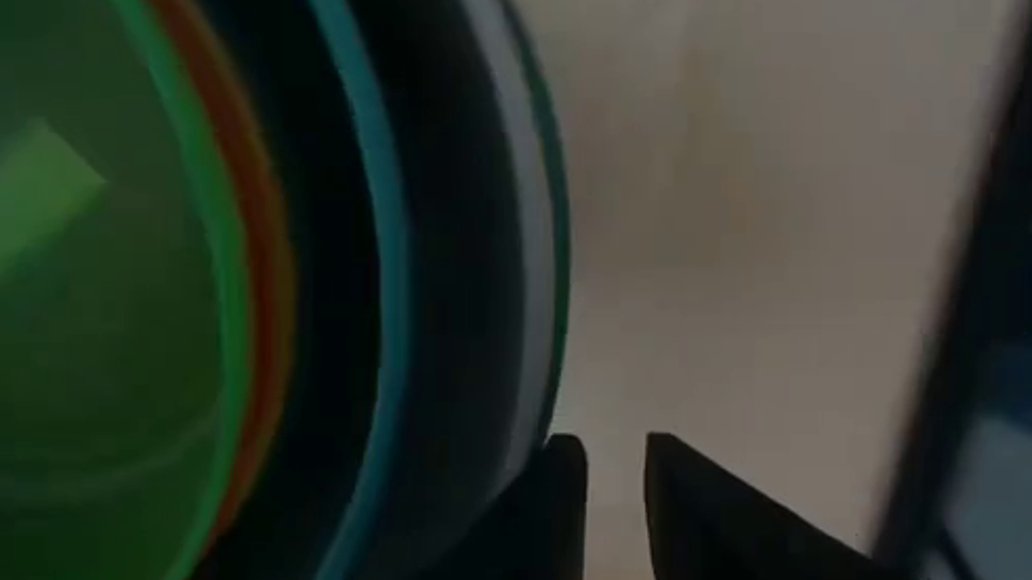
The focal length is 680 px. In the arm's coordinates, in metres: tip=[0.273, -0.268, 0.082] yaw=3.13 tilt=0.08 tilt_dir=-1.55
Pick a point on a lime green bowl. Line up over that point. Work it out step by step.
Lime green bowl: at (64, 286)
Spot straight below the gripper: (595, 336)
Offset right in the image: about -0.131 m
Offset up in the image: about 0.019 m
Image right, in the arm's axes = (cos(yaw), sin(yaw)) = (cos(3.13), sin(3.13)) = (-1.000, 0.012)
Image up, in the arm's axes = (-sin(yaw), cos(yaw)) = (-0.012, -1.000)
Move = offset right * image right + offset up * image up = -0.131 * (-1.000, 0.012) + 0.019 * (-0.012, -1.000) = (0.131, -0.021) m
Target = tip + move = (0.273, -0.268) + (0.131, -0.021) = (0.404, -0.289) m
Length of the move = sqrt(0.131^2 + (-0.021)^2) = 0.133 m
Lined up to begin with (within 0.02 m)? 0.133 >= 0.02, so no
